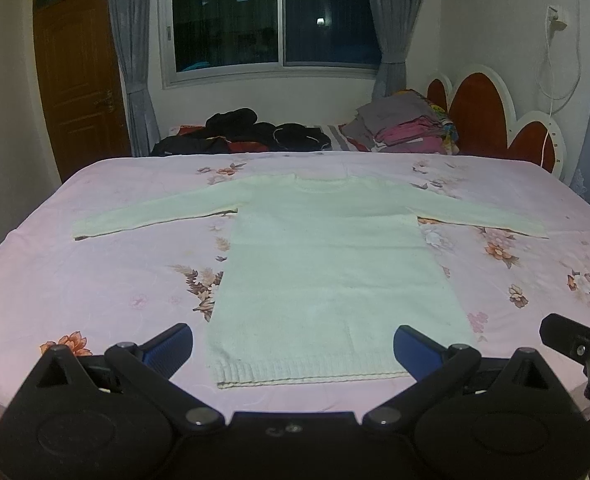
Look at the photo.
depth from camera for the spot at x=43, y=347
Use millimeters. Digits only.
317
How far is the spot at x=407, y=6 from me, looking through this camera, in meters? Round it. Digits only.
1.70
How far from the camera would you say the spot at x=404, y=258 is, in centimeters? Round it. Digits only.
51
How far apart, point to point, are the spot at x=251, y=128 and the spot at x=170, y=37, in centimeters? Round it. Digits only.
110
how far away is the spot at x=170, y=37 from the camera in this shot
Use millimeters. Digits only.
1817
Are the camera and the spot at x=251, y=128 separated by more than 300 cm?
No
